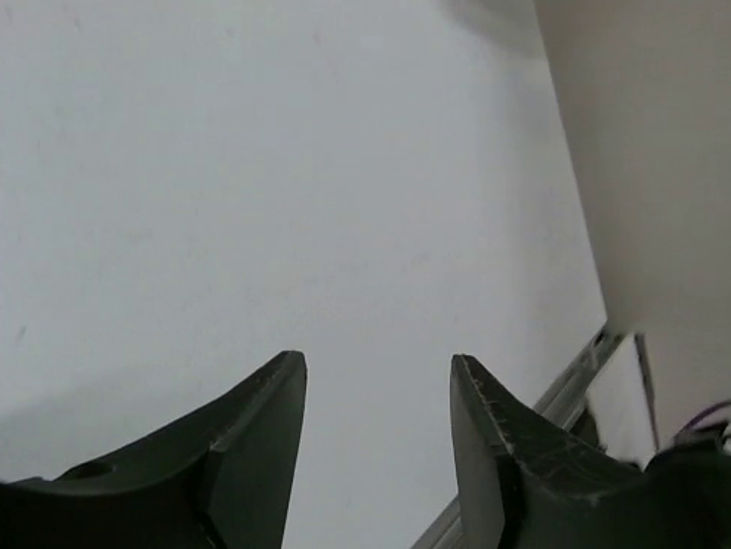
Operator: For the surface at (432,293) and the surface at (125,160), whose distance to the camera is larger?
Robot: The surface at (432,293).
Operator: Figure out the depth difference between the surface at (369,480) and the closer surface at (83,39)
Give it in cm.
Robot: Around 8.4 cm.
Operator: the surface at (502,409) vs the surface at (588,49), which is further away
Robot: The surface at (588,49).
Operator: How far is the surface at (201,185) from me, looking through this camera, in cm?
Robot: Around 26.0 cm.
